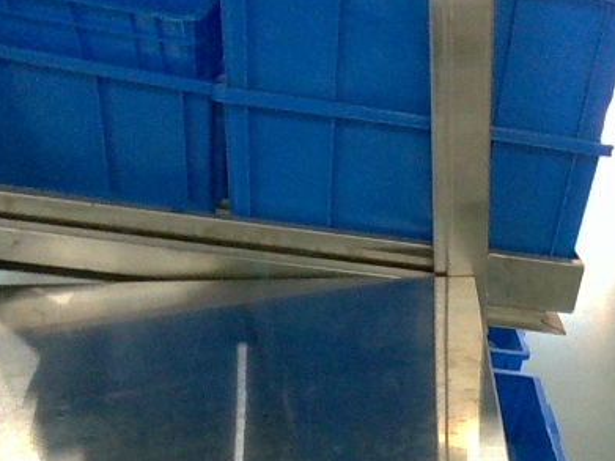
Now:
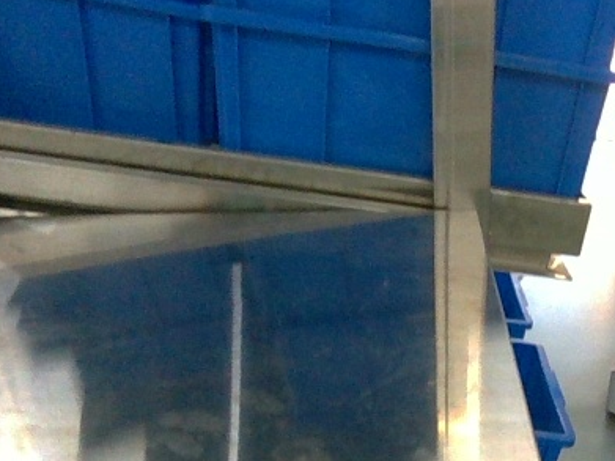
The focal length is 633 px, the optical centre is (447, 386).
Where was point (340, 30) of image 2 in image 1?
[345, 109]
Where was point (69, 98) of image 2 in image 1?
[88, 167]
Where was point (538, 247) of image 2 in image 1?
[533, 305]
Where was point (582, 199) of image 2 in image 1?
[576, 259]
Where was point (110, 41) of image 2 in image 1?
[127, 116]
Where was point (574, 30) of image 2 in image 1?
[567, 106]
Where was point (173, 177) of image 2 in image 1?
[187, 245]
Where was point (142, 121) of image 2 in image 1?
[156, 188]
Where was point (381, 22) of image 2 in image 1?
[383, 101]
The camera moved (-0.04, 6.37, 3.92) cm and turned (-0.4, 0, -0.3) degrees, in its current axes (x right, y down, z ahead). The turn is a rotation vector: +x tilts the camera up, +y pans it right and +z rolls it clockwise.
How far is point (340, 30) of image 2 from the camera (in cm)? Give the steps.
Match in image 1: (345, 109)
Lens distortion: small
With the camera's turn undone = (345, 109) rotated by (0.4, 0, 0.3) degrees = (346, 103)
Shift in y = 103 - 30 = 73 px
Pixels from centre = 103 - 386 = -283 px
Depth = (focal length * move down - pixels from centre * move ahead) / shift = (633 * 6.37 - (-283) * 3.92) / 73 = (4032.21 - (-1109.36)) / 73 = 5141.57 / 73 = 70.4 cm
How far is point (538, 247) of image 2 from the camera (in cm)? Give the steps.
Match in image 1: (533, 305)
Lens distortion: small
With the camera's turn undone = (533, 305) rotated by (0.4, 0, 0.3) degrees = (534, 301)
Shift in y = 301 - 247 = 54 px
Pixels from centre = 301 - 386 = -85 px
Depth = (focal length * move down - pixels from centre * move ahead) / shift = (633 * 6.37 - (-85) * 3.92) / 54 = (4032.21 - (-333.2)) / 54 = 4365.41 / 54 = 80.8 cm
